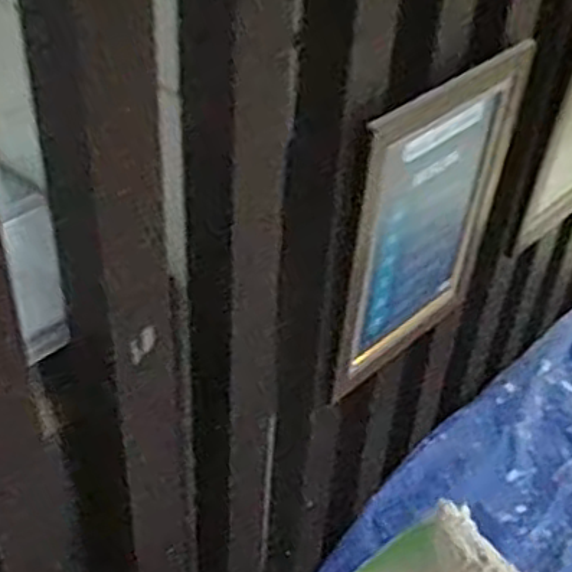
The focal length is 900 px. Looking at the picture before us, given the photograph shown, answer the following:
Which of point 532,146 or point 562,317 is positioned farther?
point 562,317

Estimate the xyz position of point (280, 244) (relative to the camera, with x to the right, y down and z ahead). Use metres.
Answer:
(-0.007, -0.057, 1.344)

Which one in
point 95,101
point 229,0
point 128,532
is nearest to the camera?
point 95,101

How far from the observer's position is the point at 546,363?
2.401 meters

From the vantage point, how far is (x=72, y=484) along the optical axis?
1.228m

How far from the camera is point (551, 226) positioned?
2.088 meters

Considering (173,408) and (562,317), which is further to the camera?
(562,317)

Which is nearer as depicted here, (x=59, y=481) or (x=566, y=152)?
(x=59, y=481)

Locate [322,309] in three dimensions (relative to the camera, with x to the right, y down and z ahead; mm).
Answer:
(59, 41, 1467)

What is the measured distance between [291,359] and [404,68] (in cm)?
48.3

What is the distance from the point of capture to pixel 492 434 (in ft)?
7.166

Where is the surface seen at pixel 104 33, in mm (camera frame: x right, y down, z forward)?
(-182, -249, 974)

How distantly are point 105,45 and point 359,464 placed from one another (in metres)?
1.117

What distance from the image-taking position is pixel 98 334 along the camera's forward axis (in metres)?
1.172

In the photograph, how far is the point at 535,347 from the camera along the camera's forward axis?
2473mm

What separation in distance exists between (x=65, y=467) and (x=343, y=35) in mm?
680

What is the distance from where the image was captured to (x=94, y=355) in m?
1.188

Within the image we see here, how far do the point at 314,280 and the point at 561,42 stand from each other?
623mm

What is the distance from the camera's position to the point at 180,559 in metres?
1.457

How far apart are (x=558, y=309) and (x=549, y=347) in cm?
11.5

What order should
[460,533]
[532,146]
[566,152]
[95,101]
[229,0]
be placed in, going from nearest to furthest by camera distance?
[460,533] < [95,101] < [229,0] < [532,146] < [566,152]

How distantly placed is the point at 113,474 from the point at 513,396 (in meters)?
1.335

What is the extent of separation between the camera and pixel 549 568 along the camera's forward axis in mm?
2014
